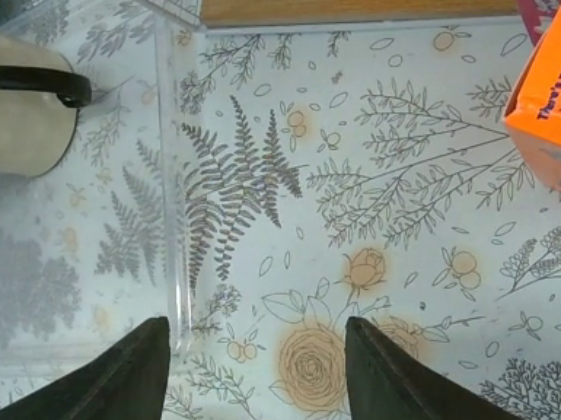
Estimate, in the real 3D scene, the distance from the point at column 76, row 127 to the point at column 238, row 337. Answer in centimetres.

18.6 cm

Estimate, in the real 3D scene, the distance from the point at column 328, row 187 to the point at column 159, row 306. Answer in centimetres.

12.7 cm

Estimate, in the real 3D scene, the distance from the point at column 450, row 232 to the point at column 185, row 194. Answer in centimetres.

15.1 cm

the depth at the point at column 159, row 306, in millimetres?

332 mm

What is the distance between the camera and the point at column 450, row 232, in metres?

0.249 m

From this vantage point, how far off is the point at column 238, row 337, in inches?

11.9 in

